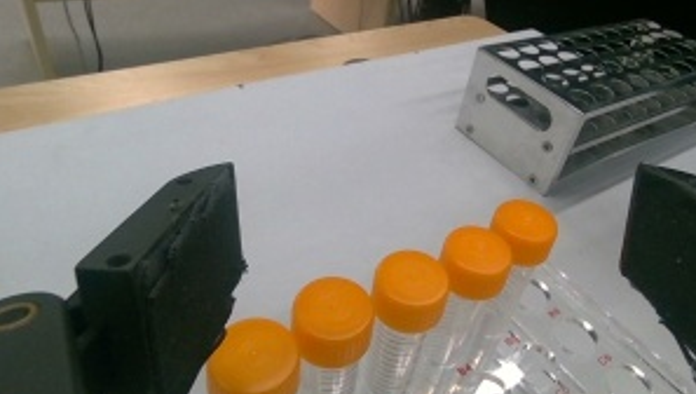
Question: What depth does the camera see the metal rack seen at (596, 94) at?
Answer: 343 mm

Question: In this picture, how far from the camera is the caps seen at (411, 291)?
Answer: 134 mm

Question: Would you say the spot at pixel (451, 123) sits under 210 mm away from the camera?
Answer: no

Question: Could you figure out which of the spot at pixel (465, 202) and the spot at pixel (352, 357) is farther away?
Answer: the spot at pixel (465, 202)

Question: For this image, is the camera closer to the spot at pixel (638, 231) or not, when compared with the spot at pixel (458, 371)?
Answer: yes

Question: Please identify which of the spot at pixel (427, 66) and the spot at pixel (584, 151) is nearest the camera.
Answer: the spot at pixel (584, 151)

